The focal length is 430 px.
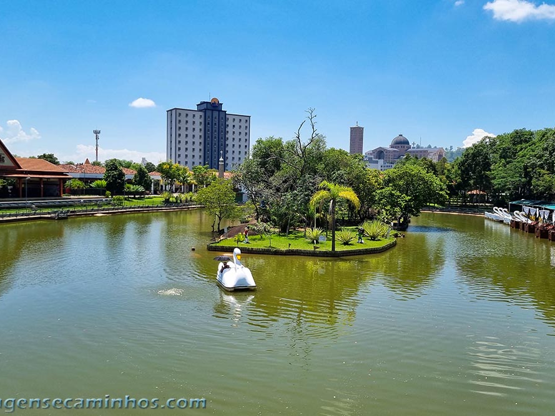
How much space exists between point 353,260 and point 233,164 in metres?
25.7

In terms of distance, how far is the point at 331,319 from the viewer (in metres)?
15.1

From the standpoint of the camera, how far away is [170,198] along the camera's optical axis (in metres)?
70.2

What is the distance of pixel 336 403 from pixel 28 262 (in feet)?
67.1

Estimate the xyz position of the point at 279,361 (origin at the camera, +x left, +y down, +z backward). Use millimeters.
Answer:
(-49, 4099, -11507)

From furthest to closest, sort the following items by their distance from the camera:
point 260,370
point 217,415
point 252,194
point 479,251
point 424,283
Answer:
point 252,194, point 479,251, point 424,283, point 260,370, point 217,415

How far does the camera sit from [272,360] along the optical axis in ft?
37.9

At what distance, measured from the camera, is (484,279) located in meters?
21.9

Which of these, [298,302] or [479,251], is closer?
[298,302]

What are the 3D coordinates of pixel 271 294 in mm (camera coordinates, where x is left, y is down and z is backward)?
(237, 3652, -18142)

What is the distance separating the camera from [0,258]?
24579mm

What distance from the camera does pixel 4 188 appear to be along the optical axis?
200 feet

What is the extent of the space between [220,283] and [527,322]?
1207cm

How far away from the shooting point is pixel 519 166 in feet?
204

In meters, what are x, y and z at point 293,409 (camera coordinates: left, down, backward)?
(-0.35, 4.33, -9.26)

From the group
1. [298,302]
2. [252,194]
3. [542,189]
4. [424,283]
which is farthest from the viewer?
[542,189]

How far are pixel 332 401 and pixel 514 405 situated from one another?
404 cm

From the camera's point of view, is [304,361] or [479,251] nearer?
[304,361]

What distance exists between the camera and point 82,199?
2426 inches

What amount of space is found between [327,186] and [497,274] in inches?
491

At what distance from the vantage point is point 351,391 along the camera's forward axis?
1003cm

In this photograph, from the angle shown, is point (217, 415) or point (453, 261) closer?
point (217, 415)

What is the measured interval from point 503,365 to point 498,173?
6111cm
